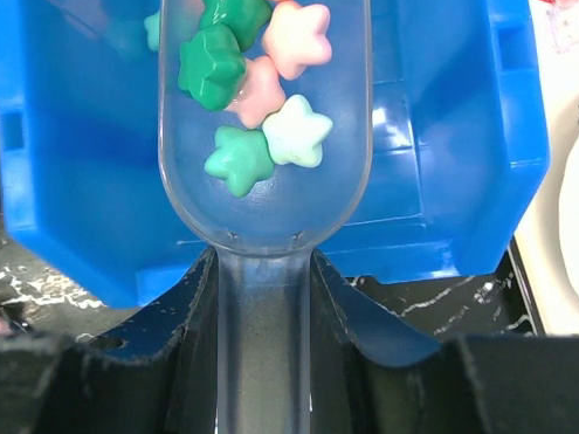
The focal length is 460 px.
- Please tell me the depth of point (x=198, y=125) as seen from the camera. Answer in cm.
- I'd say 11.6 cm.
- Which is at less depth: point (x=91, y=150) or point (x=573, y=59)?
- Point (x=91, y=150) is nearer the lens.
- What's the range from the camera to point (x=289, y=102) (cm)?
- The depth is 11.5 cm.
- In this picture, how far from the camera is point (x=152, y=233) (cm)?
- That's 20.1 cm.
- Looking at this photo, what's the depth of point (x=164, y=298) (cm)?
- Its depth is about 10.1 cm.
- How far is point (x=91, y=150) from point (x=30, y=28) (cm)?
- Roughly 4.5 cm in a straight line.
